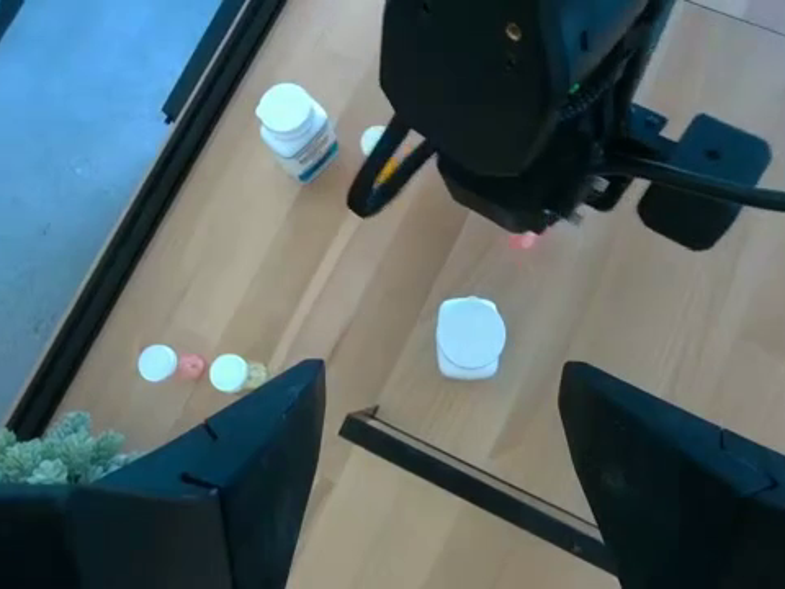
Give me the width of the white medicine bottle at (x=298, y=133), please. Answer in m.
0.052m

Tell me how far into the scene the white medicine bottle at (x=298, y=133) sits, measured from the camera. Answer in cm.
39.6cm

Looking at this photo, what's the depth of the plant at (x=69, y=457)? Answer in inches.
13.1in

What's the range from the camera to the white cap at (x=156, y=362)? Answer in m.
0.386m

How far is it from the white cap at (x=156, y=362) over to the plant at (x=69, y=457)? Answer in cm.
8.3cm

